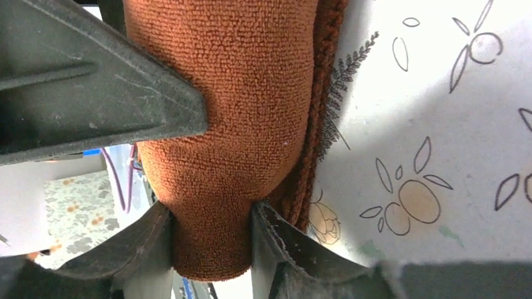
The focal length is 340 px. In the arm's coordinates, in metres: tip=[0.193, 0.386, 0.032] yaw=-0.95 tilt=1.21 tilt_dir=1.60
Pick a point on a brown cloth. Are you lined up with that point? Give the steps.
Brown cloth: at (234, 21)
Where the gripper would land if it went straight down: (274, 183)
Offset right in the picture ≈ 0.034 m (measured in the arm's xy plane; from this camera angle, the point appears left of the landing spot)
Offset up in the picture ≈ 0.069 m
Picture right, in the arm's axes = (cos(yaw), sin(yaw)) = (cos(-0.95), sin(-0.95)) = (0.582, -0.813)
Picture up, in the arm's axes = (-sin(yaw), cos(yaw)) = (0.813, 0.582)
Move = offset right * picture right + offset up * picture up = 0.034 * (0.582, -0.813) + 0.069 * (0.813, 0.582) = (0.076, 0.013) m
Target = tip + move = (0.193, 0.386) + (0.076, 0.013) = (0.269, 0.399) m
Distance to move = sqrt(0.076^2 + 0.013^2) = 0.077 m
Lined up (within 0.02 m)? 0.077 >= 0.02, so no
